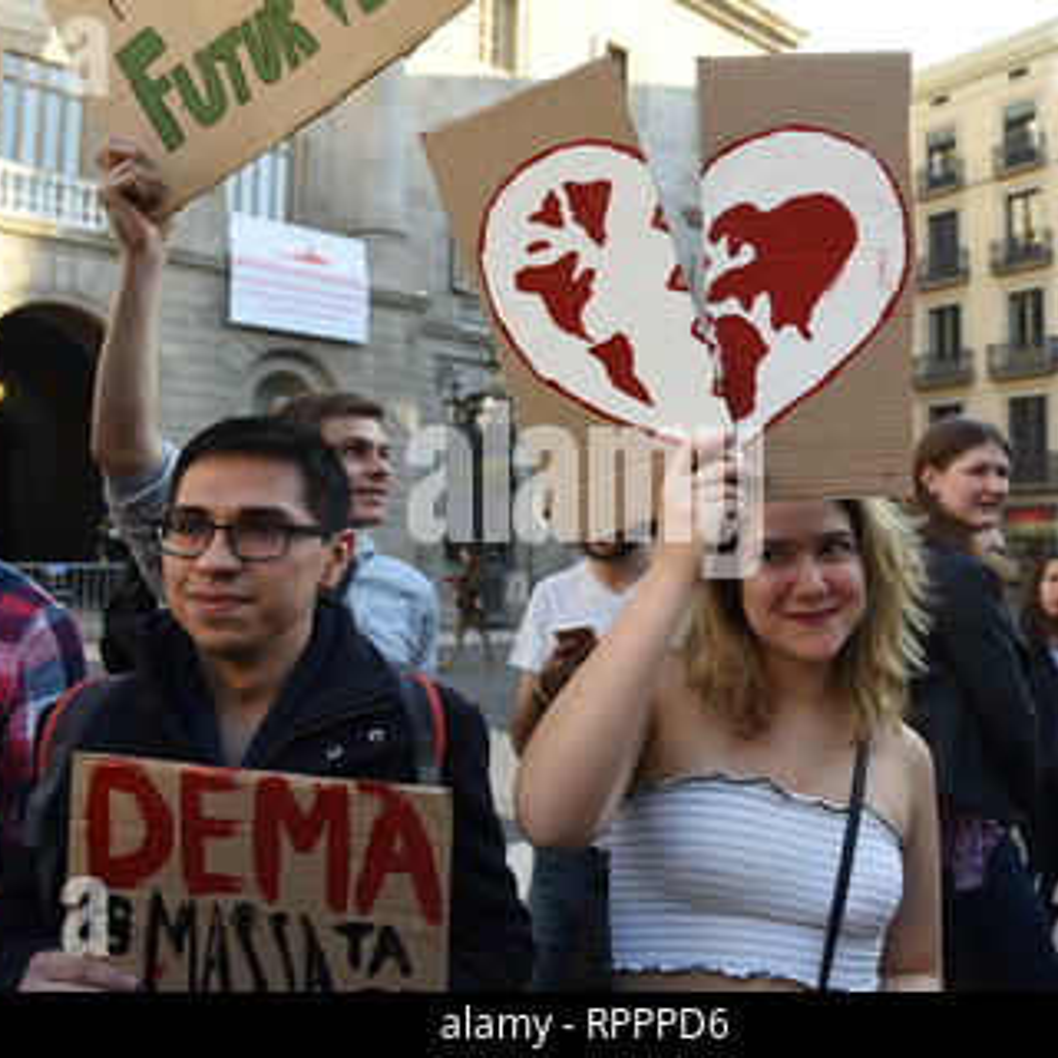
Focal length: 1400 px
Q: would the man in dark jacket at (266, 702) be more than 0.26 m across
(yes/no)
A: Yes.
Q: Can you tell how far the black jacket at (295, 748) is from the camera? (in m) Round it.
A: 1.3 m or so.
